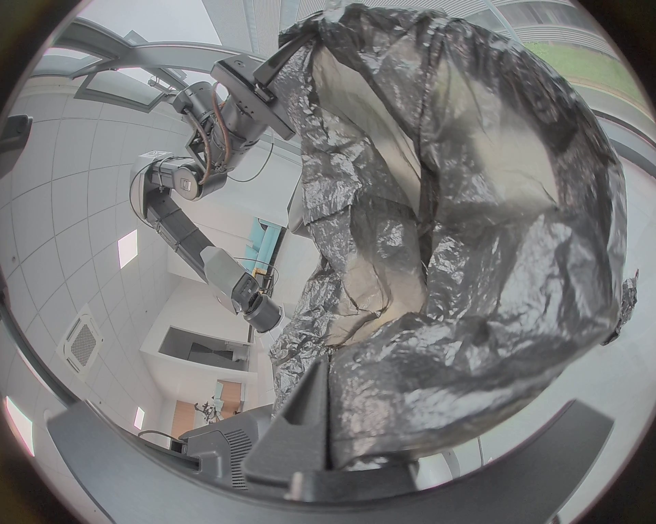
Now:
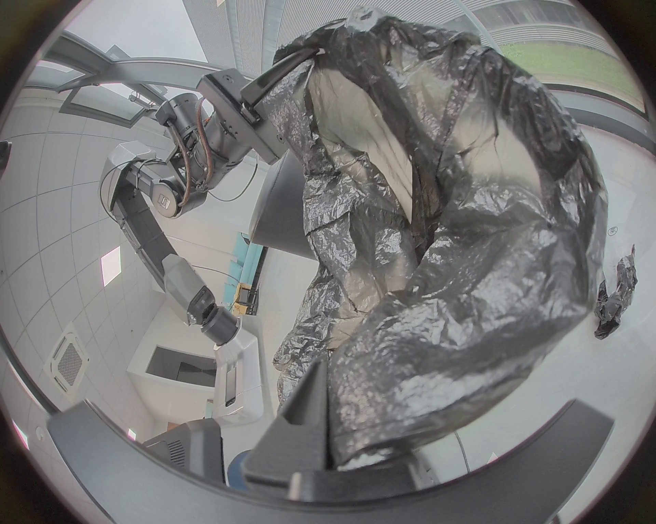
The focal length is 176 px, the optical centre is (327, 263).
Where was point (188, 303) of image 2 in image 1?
[231, 291]
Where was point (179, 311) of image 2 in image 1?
[224, 299]
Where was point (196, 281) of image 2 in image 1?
[238, 270]
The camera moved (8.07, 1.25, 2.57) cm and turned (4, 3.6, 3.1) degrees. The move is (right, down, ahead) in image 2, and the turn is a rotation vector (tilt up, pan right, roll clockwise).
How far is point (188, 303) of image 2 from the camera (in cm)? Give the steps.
Same point in image 1: (231, 291)
Lens distortion: too large to triangulate
Estimated depth ≈ 32.7 cm
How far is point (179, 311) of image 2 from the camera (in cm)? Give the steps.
Same point in image 1: (224, 299)
Lens distortion: too large to triangulate
Estimated depth ≈ 32.6 cm
